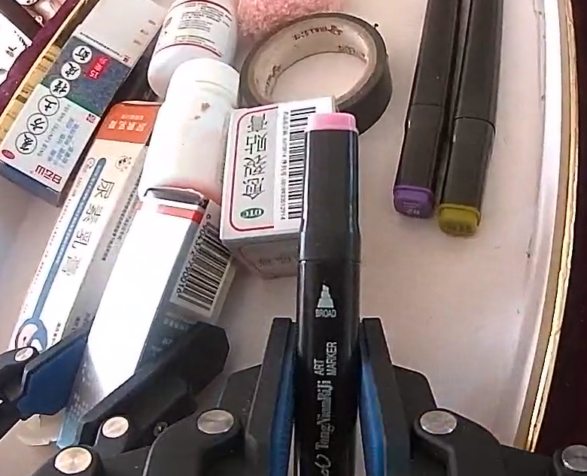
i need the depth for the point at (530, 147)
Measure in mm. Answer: 136 mm
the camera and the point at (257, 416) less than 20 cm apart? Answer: yes
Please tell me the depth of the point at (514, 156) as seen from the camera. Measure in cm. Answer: 13.7 cm
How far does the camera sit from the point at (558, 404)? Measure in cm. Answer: 10.6 cm
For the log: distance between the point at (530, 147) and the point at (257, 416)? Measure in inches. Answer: 4.6 in
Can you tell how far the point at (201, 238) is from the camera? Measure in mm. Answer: 140 mm
